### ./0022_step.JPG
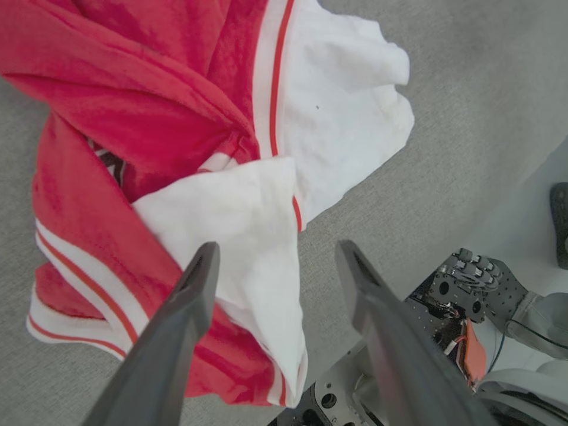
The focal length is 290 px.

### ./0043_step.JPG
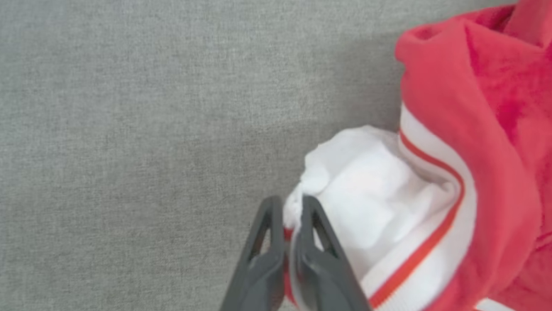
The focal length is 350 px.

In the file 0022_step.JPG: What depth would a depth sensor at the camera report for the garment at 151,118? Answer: It's about 0.133 m away.
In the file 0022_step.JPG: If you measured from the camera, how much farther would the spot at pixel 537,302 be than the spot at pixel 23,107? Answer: Roughly 0.594 m farther from the camera.
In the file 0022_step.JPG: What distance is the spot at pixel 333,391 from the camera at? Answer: That's 0.486 m.
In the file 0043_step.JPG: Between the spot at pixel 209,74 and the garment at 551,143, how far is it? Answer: approx 0.191 m
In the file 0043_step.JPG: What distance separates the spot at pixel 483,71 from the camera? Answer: Somewhere near 0.165 m.
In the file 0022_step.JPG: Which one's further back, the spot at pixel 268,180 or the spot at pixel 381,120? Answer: Farther: the spot at pixel 381,120
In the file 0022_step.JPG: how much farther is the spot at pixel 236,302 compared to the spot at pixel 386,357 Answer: The spot at pixel 236,302 is 0.065 m farther back.
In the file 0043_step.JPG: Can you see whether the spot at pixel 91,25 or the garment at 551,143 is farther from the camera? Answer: The spot at pixel 91,25 is the more distant one.
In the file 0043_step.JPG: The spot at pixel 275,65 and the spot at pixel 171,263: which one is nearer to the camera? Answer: Pretty sure it's the spot at pixel 171,263.
